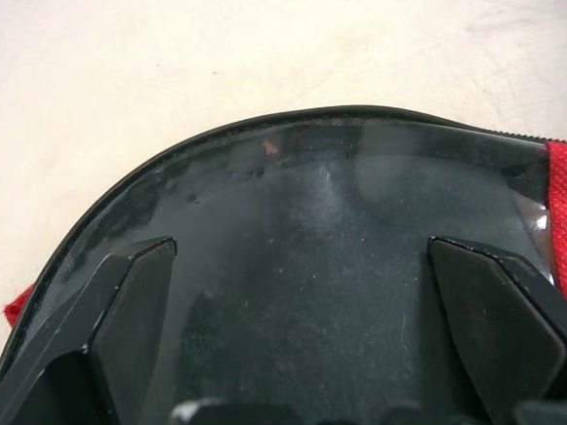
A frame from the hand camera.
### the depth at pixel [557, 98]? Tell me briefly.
About 5.2 inches from the camera.

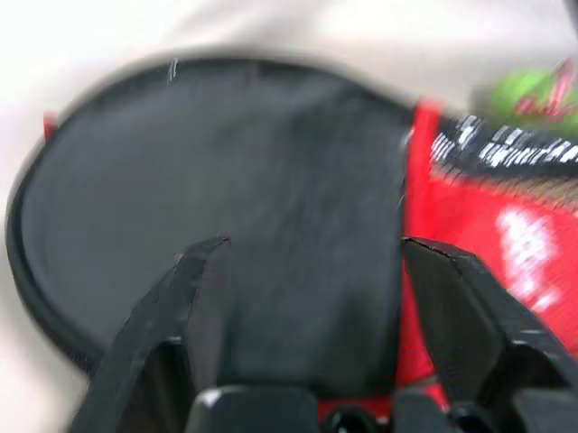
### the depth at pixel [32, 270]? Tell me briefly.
About 5.0 inches from the camera.

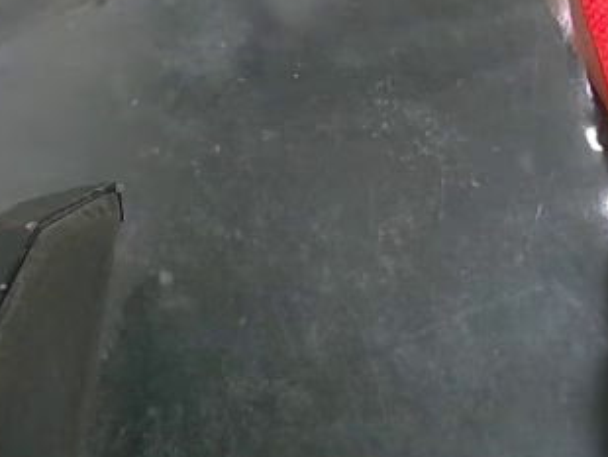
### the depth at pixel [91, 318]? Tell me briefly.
About 3.7 inches from the camera.

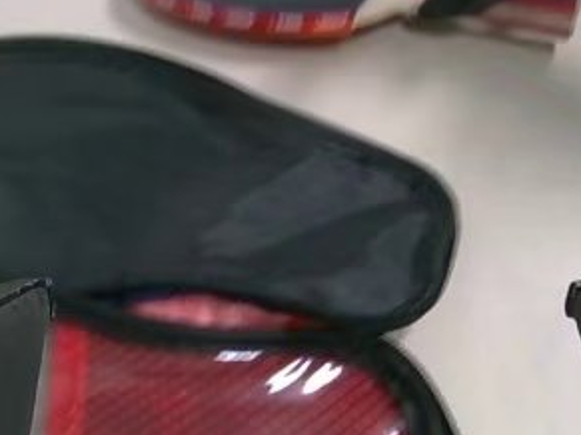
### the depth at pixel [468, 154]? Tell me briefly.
About 14.2 inches from the camera.

